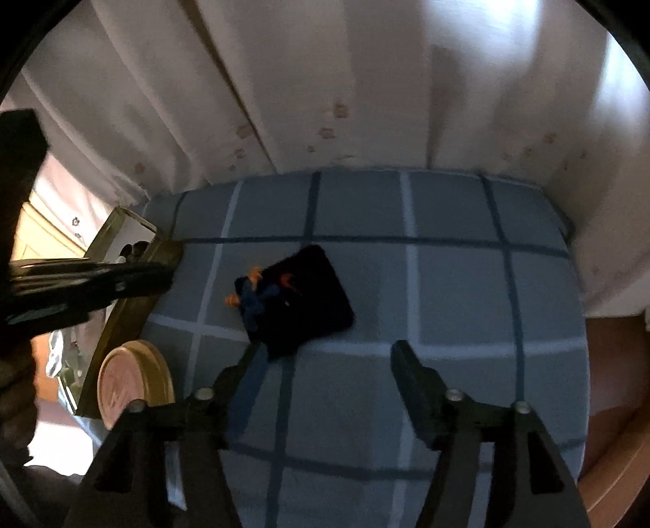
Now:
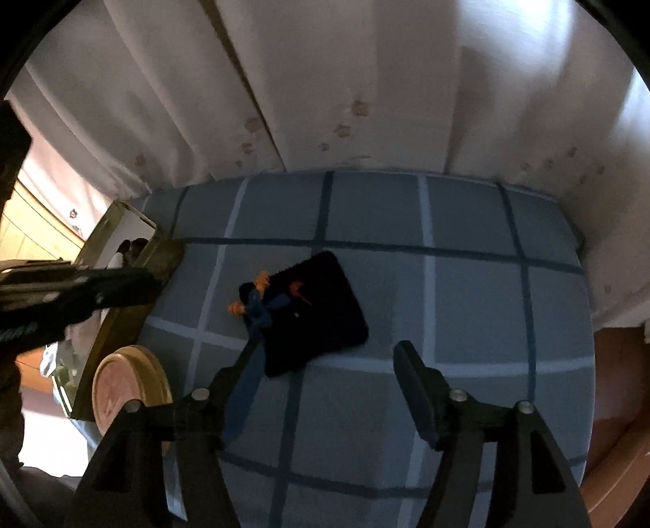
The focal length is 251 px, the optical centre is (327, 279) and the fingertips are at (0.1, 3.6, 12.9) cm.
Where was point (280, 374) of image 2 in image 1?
[273, 360]
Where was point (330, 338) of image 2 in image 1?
[318, 323]
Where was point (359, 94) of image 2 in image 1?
[338, 97]
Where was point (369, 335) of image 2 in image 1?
[355, 320]
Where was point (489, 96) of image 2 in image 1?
[463, 91]
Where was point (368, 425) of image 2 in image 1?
[359, 407]
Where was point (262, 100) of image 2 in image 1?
[250, 108]
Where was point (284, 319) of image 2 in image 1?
[276, 307]
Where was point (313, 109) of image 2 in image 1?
[298, 114]
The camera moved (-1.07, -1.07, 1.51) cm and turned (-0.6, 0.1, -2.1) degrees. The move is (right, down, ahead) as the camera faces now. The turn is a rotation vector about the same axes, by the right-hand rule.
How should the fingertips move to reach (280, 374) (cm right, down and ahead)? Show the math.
In image 1: (273, 360)
Lens distortion: too large to triangulate
Depth ≈ 18.5 cm
Right of the camera ≈ -3.7 cm
Down from the camera ≈ 7.4 cm
Offset = (right, down, depth) - fingertips = (-3.7, 7.4, 18.5) - (0.1, 3.6, 12.9) = (-3.8, 3.8, 5.6) cm
Between the fingers? no
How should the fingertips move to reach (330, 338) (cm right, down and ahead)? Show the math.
In image 1: (318, 323)
Lens distortion: small
With the camera's turn undone = (318, 323) rotated by (0.6, -0.1, 2.1) degrees = (316, 320)
Shift in y = 320 - 338 = -18 px
Pixels from centre = 320 - 279 = 41 px
Depth = (focal length × move down - pixels from centre × move ahead) / shift = (251 × (-1.07) - 41 × 1.51) / (-18) = (-268.57 - 61.91) / (-18) = -330.48 / (-18) = 18.4 cm
Right of the camera = (x - centre x) × depth / focal length = (330 - 327) × 18.4 / 251 = 0.2 cm
Down from the camera = (y - centre y) × depth / focal length = (338 - 279) × 18.4 / 251 = 4.3 cm
Offset = (right, down, depth) - fingertips = (0.2, 4.3, 18.4) - (0.1, 3.6, 12.9) = (0.1, 0.7, 5.5) cm
Between the fingers? no
